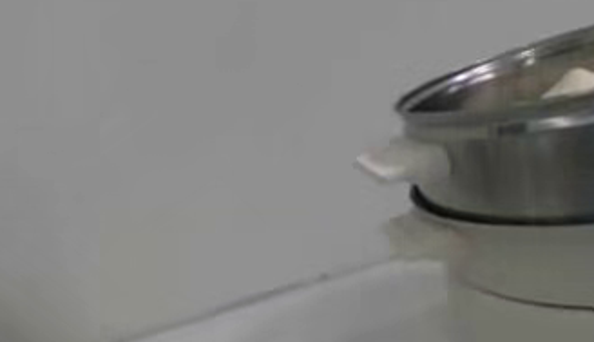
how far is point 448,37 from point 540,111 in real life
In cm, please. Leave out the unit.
41.0
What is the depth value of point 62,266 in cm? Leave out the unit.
70.8
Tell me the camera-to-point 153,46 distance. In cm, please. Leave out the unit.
68.2
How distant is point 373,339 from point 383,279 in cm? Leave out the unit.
13.4
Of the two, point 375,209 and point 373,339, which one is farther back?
point 375,209
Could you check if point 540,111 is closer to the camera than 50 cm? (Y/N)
Y
